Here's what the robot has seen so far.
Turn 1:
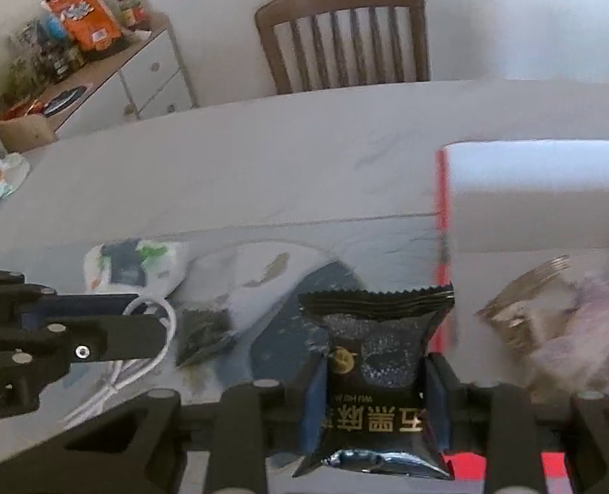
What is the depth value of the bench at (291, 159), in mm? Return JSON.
{"value_mm": 576}
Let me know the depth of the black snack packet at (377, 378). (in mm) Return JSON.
{"value_mm": 128}
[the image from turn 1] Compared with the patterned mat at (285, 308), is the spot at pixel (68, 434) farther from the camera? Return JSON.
{"value": false}
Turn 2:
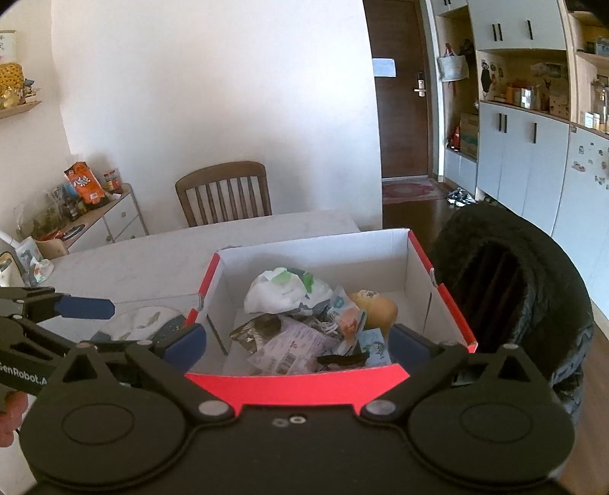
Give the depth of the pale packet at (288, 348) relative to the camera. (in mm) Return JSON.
{"value_mm": 289}
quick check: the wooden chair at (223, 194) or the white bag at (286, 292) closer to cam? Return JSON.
{"value": "white bag"}
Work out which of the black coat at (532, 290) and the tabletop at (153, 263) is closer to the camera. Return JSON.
{"value": "black coat"}
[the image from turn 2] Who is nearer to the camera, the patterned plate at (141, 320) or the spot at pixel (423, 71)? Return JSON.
{"value": "patterned plate at (141, 320)"}
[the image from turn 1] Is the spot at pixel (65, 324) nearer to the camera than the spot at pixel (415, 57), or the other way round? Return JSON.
{"value": "spot at pixel (65, 324)"}
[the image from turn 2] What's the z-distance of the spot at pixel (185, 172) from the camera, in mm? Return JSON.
{"value_mm": 1268}
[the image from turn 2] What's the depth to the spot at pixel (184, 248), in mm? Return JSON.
{"value_mm": 660}
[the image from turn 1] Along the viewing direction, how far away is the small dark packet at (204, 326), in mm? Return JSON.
{"value_mm": 385}
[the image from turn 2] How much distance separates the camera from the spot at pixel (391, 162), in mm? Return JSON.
{"value_mm": 2835}
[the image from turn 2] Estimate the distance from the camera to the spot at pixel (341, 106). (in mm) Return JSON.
{"value_mm": 1147}
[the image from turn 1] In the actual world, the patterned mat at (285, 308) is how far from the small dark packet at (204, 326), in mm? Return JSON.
{"value_mm": 71}
